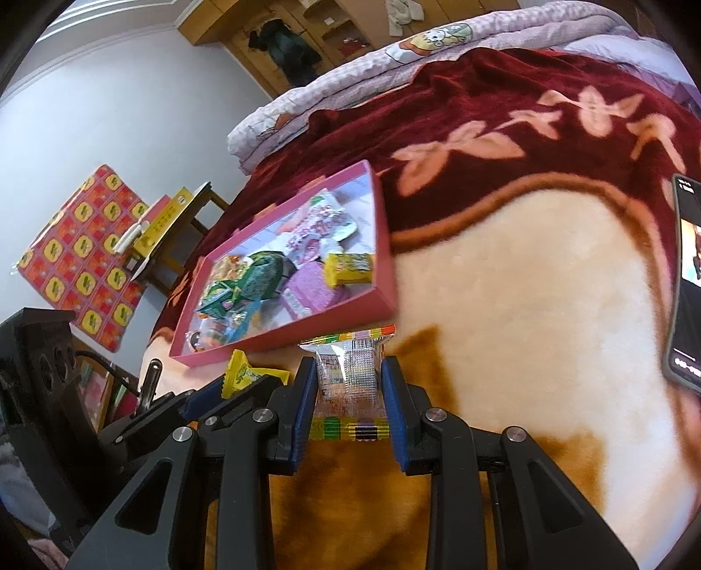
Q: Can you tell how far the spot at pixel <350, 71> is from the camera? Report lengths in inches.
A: about 28.4 in
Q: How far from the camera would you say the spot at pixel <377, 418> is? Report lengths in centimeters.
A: about 11.1 cm
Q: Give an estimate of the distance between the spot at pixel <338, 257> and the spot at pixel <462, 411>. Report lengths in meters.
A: about 0.131 m
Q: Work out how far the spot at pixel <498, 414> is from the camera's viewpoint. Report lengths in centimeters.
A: about 11.0 cm
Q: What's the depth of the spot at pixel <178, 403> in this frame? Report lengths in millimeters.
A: about 139 mm
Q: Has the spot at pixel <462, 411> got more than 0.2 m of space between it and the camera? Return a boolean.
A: false
